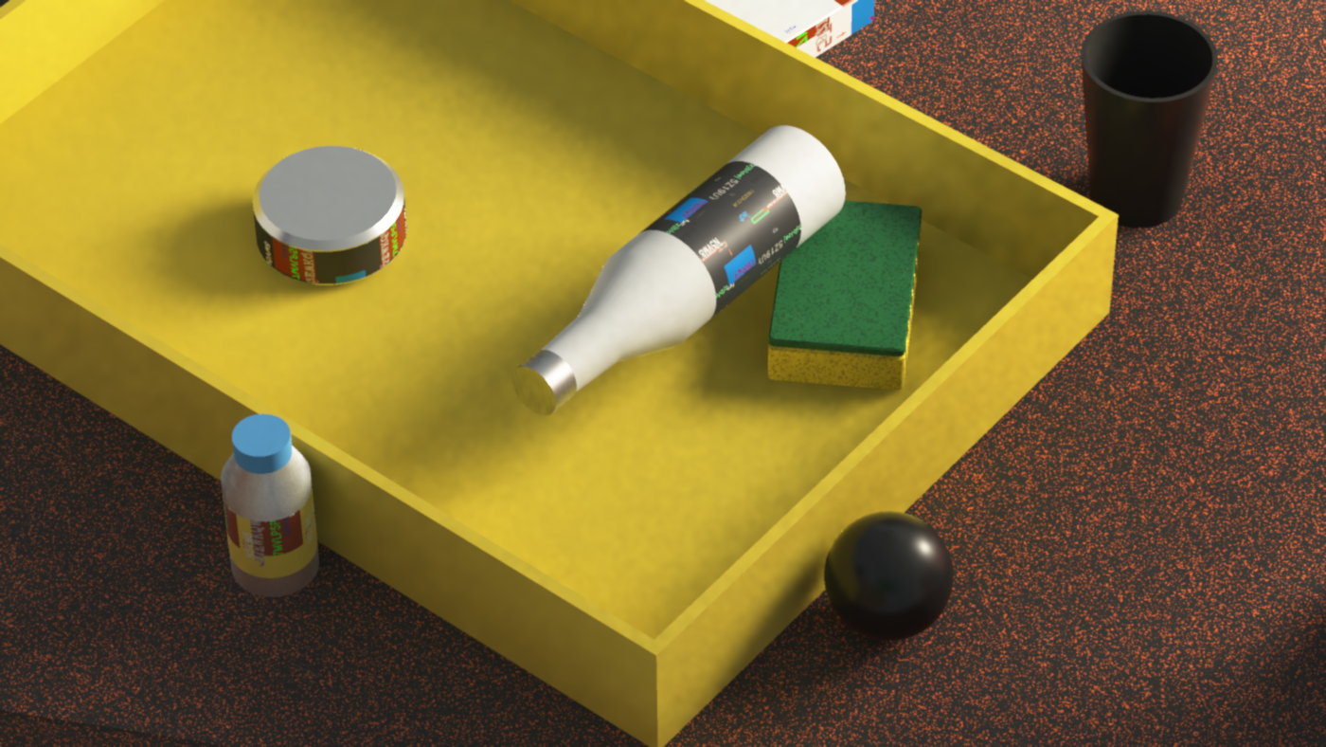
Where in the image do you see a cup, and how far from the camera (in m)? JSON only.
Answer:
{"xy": [1144, 112], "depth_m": 2.392}

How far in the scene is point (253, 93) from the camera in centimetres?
255.1

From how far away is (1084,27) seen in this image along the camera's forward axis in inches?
101.93

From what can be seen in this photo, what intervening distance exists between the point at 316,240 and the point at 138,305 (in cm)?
10.8

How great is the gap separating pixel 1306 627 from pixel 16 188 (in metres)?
0.78

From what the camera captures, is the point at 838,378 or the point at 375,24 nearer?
the point at 838,378

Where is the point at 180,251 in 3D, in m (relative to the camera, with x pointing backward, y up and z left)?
(-2.459, 0.069, 0.272)

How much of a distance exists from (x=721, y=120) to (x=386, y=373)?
0.27m

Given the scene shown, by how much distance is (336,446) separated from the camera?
2.35m

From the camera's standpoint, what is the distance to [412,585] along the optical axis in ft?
7.45

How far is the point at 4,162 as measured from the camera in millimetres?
2512

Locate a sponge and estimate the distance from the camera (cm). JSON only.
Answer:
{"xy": [848, 300], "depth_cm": 238.1}

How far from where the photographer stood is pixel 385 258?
2.44 meters

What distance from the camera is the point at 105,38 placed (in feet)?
8.46

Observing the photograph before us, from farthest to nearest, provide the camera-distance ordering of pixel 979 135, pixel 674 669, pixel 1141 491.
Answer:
pixel 979 135, pixel 1141 491, pixel 674 669

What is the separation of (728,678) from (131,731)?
306mm

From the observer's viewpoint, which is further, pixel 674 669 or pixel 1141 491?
pixel 1141 491

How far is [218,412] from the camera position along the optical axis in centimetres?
229.8

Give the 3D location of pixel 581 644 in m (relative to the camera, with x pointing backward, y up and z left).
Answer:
(-2.194, -0.136, 0.041)
